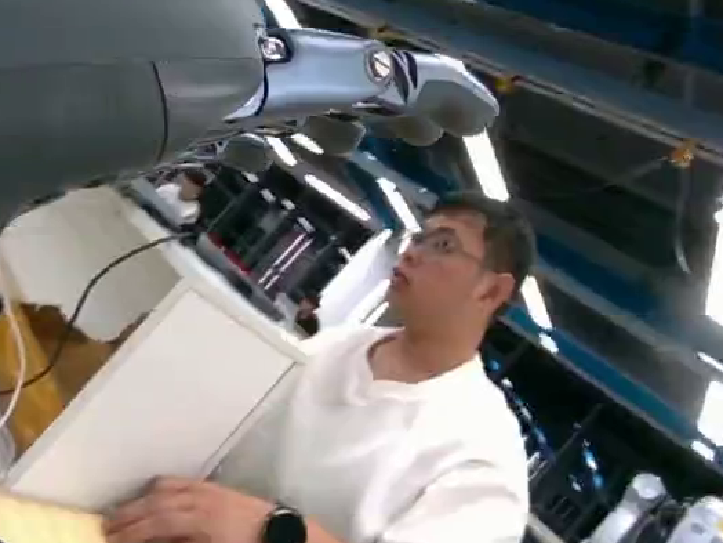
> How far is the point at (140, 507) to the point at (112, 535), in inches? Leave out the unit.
1.2
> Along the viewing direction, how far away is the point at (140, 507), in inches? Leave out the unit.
21.2
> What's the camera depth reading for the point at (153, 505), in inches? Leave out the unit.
21.2
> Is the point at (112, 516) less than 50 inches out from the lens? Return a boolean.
true
